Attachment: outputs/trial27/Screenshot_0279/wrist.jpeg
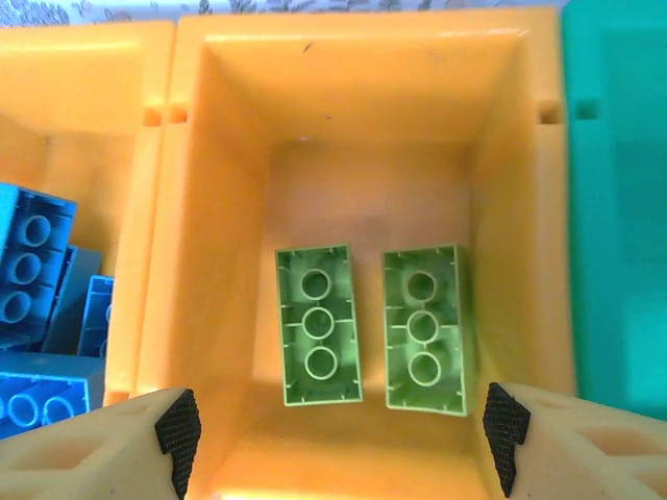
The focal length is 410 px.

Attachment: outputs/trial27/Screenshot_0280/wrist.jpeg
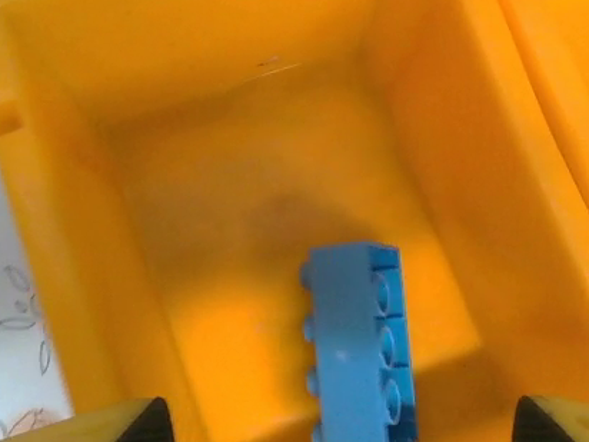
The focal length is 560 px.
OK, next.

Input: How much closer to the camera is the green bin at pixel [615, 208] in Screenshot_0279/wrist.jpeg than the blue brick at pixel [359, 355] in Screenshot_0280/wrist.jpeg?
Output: 46 mm
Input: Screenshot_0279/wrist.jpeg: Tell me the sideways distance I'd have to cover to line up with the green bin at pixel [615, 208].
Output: Right by 75 mm
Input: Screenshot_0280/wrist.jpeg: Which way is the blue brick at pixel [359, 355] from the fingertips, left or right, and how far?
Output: Right by 6 mm
